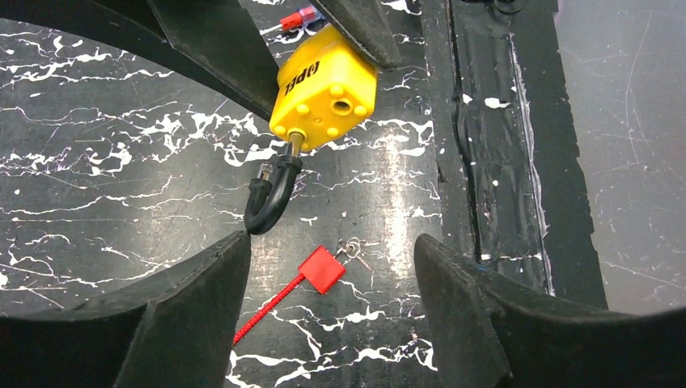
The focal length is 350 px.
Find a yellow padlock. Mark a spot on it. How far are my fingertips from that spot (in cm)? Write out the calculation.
Where the fingertips would meet: at (331, 239), depth: about 14.9 cm
Yellow padlock: at (327, 76), depth: about 12.4 cm
Forward = object depth - fingertip depth = 12.4 - 14.9 = -2.5 cm
Right of the fingertips: about -0.1 cm
Down from the fingertips: about -6.1 cm
Distance = sqrt(forward^2 + right^2 + down^2) = sqrt((-2.5)^2 + (-0.1)^2 + (-6.1)^2) = 6.6 cm
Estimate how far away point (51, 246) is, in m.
0.323
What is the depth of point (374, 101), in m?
0.130
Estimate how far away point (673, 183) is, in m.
0.367
